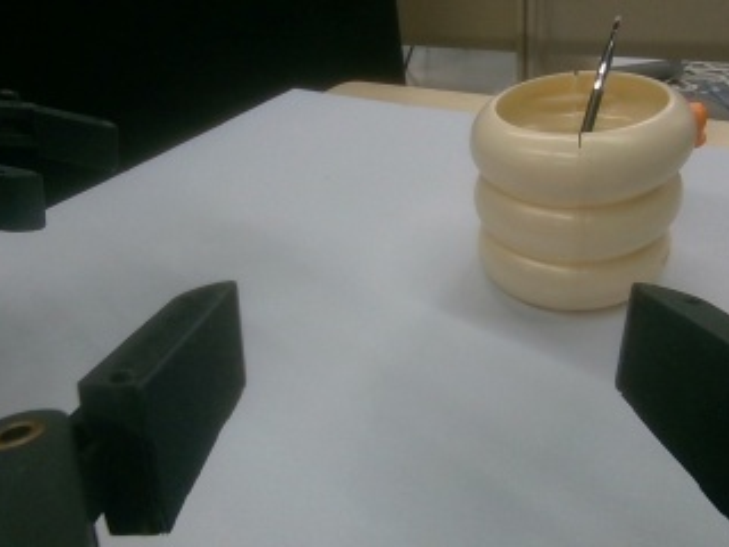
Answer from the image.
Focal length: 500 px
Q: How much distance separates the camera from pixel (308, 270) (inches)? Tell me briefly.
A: The range from the camera to pixel (308, 270) is 13.4 inches.
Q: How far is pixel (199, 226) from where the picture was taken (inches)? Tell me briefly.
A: The distance between the lens and pixel (199, 226) is 16.5 inches.
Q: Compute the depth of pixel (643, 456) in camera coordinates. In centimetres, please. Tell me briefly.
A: Relative to the camera, pixel (643, 456) sits at a depth of 19.6 centimetres.
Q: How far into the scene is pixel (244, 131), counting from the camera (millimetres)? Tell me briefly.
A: In camera coordinates, pixel (244, 131) has a depth of 576 millimetres.
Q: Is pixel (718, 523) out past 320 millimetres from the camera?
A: nope
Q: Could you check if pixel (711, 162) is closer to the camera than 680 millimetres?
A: yep
